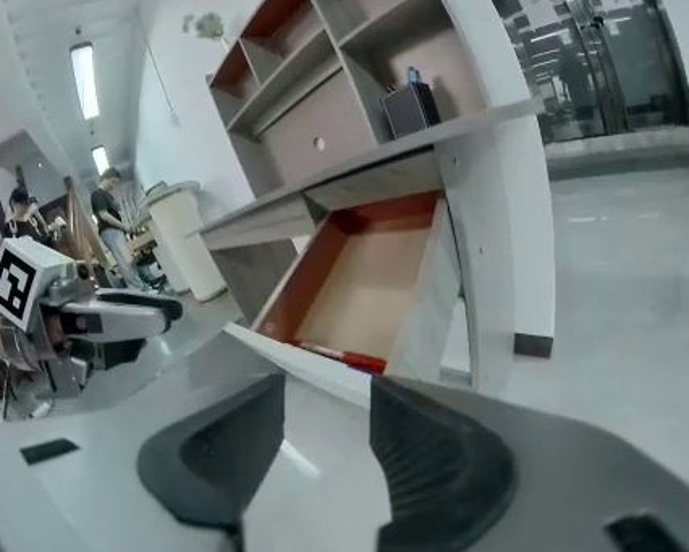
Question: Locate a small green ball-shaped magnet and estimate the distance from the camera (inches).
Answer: I can't tell, because I don't see any small green ball-shaped magnet.

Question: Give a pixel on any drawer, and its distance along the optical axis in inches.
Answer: (363,292), 9 in

